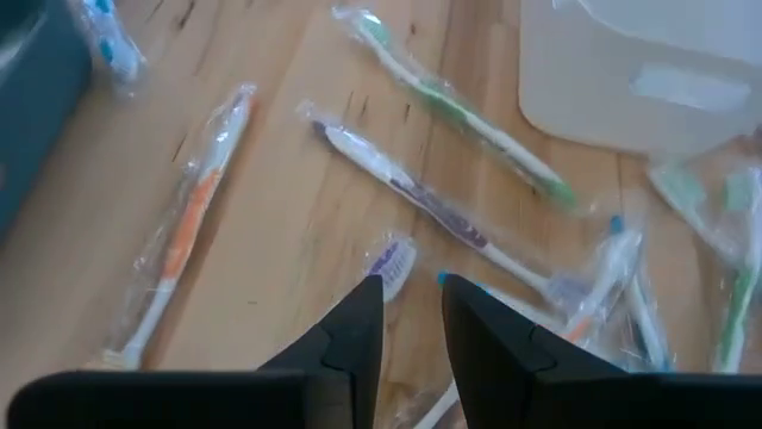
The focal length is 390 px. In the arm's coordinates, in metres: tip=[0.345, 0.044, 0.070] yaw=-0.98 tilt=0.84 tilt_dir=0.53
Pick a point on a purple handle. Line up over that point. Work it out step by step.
Purple handle: pixel (410, 190)
Where the gripper would land: (393, 339)
Gap right in the picture ≈ 0.010 m
Gap up in the picture ≈ 0.079 m
Picture right, in the arm's axes = (cos(yaw), sin(yaw)) = (cos(-0.98), sin(-0.98)) = (0.557, -0.830)
Picture up, in the arm's axes = (-sin(yaw), cos(yaw)) = (0.830, 0.557)
Move = gap right × picture right + gap up × picture up = 0.010 × (0.557, -0.830) + 0.079 × (0.830, 0.557) = (0.071, 0.036) m
Goal = tip + move = (0.345, 0.044) + (0.071, 0.036) = (0.416, 0.080) m
Length of the move = √(0.071² + 0.036²) = 0.080 m
Lined up to begin with (within 0.02 m)? 0.080 ≥ 0.02, so no
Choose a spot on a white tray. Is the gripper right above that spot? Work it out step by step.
White tray: pixel (644, 60)
Where the gripper would land: (393, 339)
Gap right in the picture ≈ 0.113 m
Gap up in the picture ≈ 0.115 m
Picture right, in the arm's axes = (cos(yaw), sin(yaw)) = (cos(-0.98), sin(-0.98)) = (0.557, -0.830)
Picture up, in the arm's axes = (-sin(yaw), cos(yaw)) = (0.830, 0.557)
Move = gap right × picture right + gap up × picture up = 0.113 × (0.557, -0.830) + 0.115 × (0.830, 0.557) = (0.158, -0.030) m
Goal = tip + move = (0.345, 0.044) + (0.158, -0.030) = (0.503, 0.014) m
Length of the move = √(0.158² + (-0.030)²) = 0.161 m
Lined up (within 0.02 m)? 0.161 ≥ 0.02, so no
